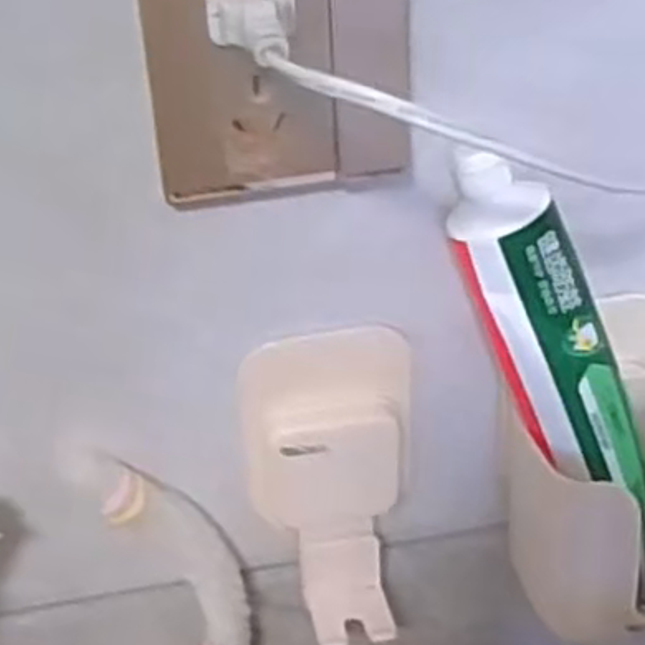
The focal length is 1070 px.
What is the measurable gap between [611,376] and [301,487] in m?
0.127

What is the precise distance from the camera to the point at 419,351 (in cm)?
42.3

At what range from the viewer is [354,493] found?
441mm

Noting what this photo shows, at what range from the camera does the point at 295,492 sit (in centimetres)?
43.4

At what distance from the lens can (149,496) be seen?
0.419m

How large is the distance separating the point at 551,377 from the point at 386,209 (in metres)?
0.084

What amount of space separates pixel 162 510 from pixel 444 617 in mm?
162

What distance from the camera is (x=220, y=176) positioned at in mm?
358

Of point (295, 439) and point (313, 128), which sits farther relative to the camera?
point (295, 439)

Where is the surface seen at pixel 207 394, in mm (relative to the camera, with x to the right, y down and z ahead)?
(-45, 28, 416)

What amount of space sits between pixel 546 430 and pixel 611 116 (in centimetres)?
11.6

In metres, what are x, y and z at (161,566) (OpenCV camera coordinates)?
(-0.067, 0.100, 0.443)

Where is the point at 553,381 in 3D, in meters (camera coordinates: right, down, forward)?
(0.081, 0.020, 0.389)

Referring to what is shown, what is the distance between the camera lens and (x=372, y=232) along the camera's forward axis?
388mm

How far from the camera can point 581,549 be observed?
16.13 inches

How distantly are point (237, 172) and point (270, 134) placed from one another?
1.7cm

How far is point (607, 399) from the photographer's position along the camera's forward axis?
39.7 centimetres

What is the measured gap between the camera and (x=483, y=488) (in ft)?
1.537

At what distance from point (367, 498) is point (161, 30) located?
0.213 meters
